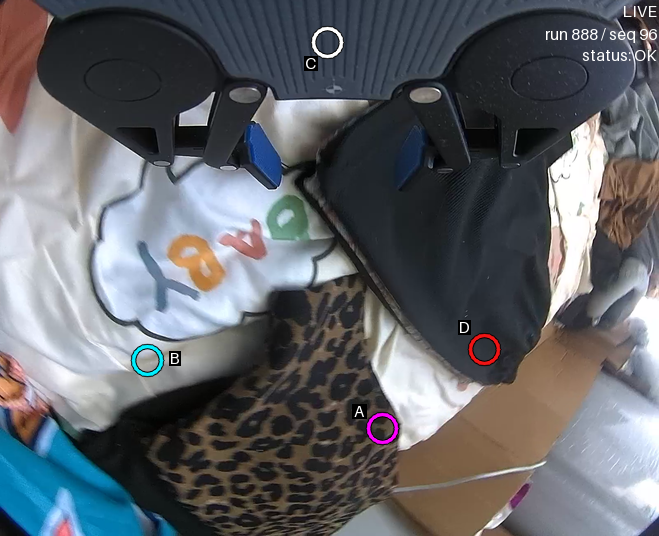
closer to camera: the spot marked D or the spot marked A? spot marked A
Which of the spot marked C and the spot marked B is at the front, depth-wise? spot marked C
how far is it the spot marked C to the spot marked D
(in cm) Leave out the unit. 45.7
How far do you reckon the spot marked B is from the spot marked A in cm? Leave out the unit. 19.9
